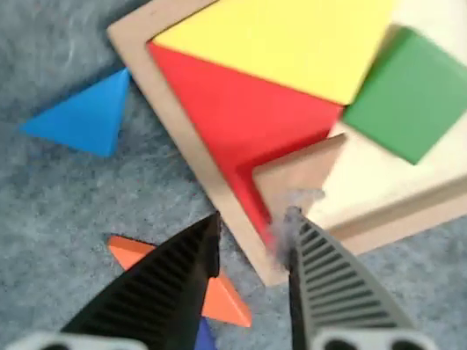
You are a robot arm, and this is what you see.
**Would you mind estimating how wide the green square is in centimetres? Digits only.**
3.4

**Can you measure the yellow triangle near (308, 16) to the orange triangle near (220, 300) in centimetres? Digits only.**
12.4

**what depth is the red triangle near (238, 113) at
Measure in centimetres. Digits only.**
13.7

